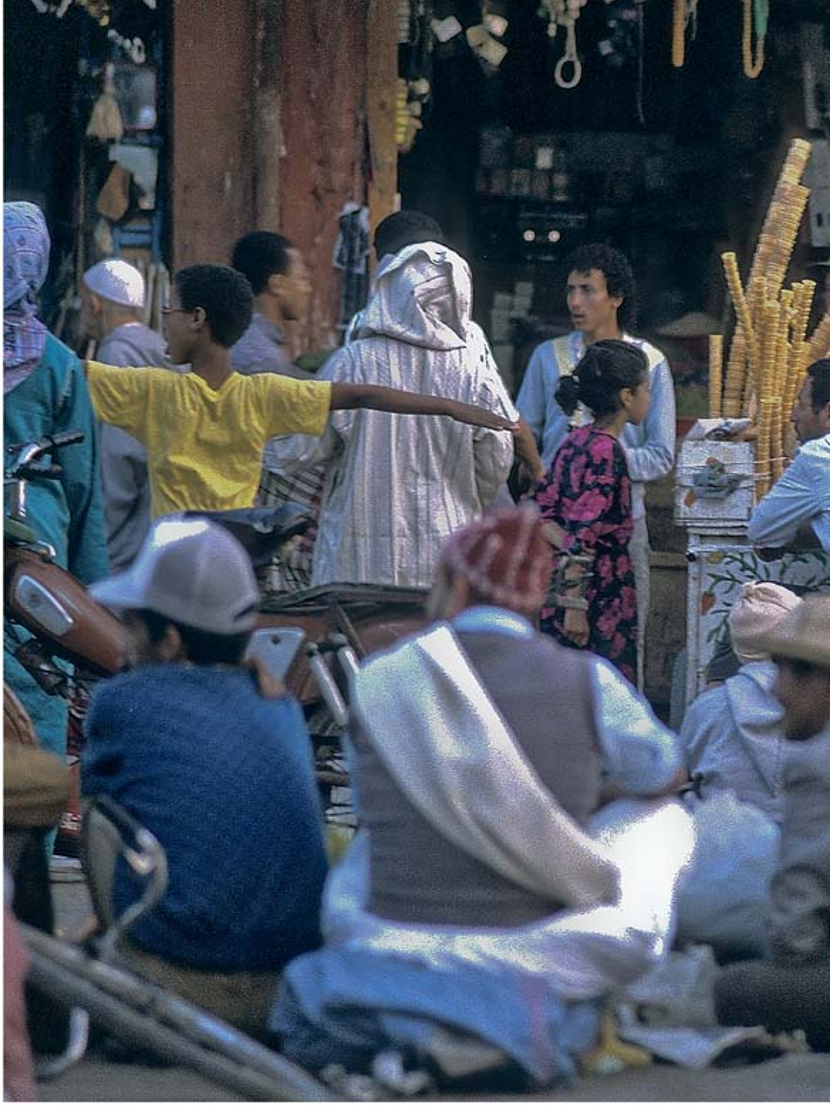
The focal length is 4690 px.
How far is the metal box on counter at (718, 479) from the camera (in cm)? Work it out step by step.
Opposite edges: (713, 440), (713, 529)
True size: about 30.3 cm
Apparent size = 529 - 440 = 89 px
Distance from the camera = focal length * true size / apparent size = 4690 * 30.3 / 89 = 1596.7 cm
